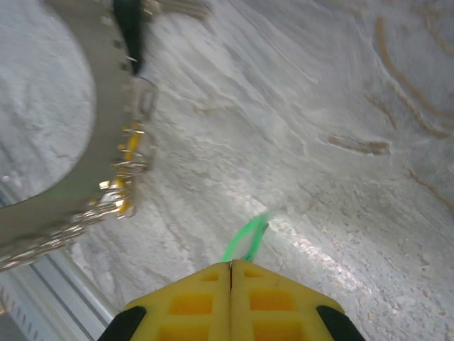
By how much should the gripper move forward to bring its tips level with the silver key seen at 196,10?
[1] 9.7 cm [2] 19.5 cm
[1]
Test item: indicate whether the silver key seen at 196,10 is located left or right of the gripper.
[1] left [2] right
[1]
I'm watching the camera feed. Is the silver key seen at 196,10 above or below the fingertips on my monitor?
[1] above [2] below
[1]
